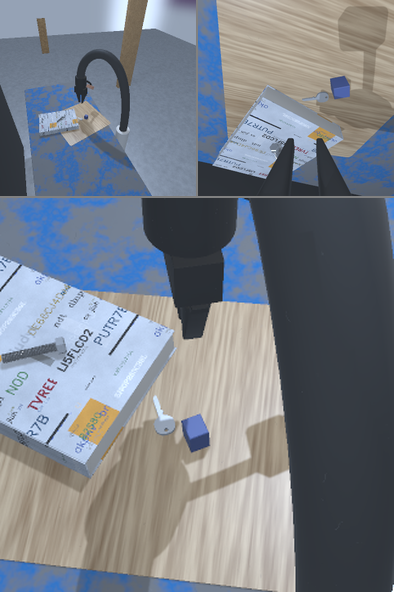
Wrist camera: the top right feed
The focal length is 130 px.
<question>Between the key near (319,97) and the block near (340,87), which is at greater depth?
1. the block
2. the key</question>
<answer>2. the key</answer>
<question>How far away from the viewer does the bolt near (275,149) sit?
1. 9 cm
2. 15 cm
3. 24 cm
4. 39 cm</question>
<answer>3. 24 cm</answer>
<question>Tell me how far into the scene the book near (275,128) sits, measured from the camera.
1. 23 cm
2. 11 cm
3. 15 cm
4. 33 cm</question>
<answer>1. 23 cm</answer>
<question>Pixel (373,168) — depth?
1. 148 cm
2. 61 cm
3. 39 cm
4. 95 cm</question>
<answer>3. 39 cm</answer>
